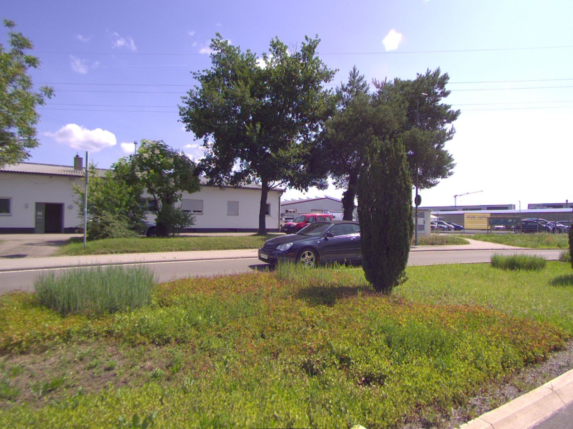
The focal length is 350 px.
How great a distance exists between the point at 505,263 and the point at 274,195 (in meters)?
26.1

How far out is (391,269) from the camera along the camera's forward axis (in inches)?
248

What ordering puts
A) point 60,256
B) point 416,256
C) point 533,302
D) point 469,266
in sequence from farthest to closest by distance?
point 416,256 → point 60,256 → point 469,266 → point 533,302

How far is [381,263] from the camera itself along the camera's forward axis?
6212 millimetres

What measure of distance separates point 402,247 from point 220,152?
1760cm

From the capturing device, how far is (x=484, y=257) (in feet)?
46.5

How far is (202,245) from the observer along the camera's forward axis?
49.3ft

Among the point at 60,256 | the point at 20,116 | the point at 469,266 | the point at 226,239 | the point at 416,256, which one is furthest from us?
the point at 20,116

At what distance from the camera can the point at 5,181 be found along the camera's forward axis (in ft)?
80.3

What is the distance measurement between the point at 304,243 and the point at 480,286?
5.01 meters

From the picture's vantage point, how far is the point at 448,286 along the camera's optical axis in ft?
23.8

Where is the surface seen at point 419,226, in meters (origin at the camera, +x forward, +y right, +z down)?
(22.72, 8.59, 0.75)

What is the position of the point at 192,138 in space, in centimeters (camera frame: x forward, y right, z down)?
(2268, -600, -470)

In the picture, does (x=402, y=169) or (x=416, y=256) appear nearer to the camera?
(x=402, y=169)

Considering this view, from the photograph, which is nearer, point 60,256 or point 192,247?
point 60,256

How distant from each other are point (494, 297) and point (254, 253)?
878cm

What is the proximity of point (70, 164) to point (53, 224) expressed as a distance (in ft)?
23.4

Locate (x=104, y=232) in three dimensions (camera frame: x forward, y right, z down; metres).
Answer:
(16.48, -8.43, 0.79)

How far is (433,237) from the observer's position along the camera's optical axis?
21.1 meters

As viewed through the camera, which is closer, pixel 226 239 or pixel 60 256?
pixel 60 256

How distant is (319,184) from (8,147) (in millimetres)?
16039

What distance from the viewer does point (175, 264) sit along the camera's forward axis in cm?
1074

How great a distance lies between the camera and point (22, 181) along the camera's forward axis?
81.9ft
